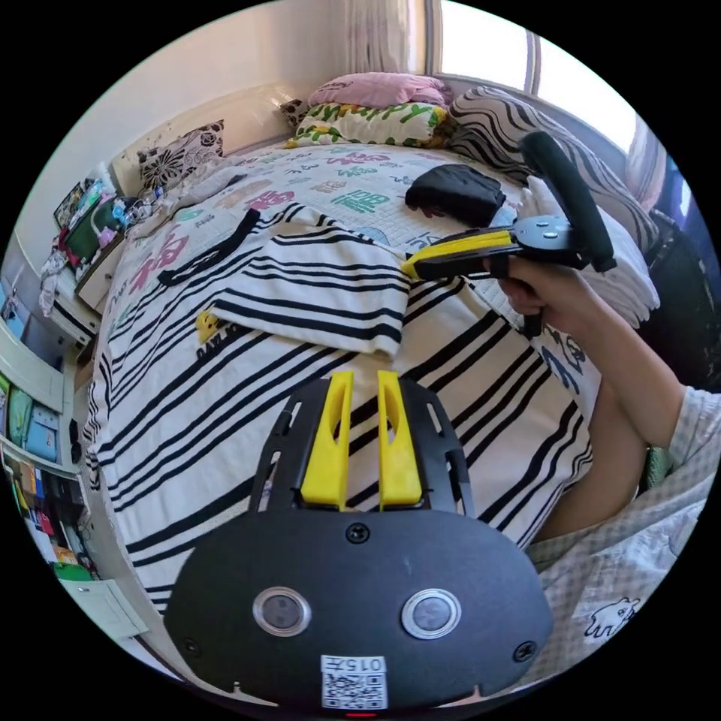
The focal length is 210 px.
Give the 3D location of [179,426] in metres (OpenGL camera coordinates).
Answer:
(-0.225, -0.071, -0.192)

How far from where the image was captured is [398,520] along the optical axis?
0.048 m

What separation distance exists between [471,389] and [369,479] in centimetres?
13.3

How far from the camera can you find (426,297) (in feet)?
0.821

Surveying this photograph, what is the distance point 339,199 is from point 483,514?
0.586 meters

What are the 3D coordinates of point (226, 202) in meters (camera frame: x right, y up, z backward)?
(-0.441, 0.530, -0.462)

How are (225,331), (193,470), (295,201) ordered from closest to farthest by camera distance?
(193,470) < (225,331) < (295,201)

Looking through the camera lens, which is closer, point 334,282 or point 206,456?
point 206,456

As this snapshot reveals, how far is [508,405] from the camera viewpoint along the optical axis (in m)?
0.189

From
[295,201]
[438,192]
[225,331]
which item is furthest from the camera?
[295,201]

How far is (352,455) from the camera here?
17.8 cm

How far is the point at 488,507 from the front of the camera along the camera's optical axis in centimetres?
15.0

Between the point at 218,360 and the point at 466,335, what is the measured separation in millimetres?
298

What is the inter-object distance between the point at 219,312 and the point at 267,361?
101 millimetres

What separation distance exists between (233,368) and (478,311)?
307 millimetres

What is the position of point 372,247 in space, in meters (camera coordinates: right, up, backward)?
(0.012, 0.176, -0.280)

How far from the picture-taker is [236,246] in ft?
0.988

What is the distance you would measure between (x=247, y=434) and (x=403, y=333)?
19.8 centimetres

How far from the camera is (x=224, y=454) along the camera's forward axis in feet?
0.592

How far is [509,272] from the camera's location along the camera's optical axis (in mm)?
152

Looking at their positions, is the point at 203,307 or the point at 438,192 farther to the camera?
the point at 438,192

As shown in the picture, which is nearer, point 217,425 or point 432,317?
point 217,425

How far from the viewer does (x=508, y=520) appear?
143 millimetres
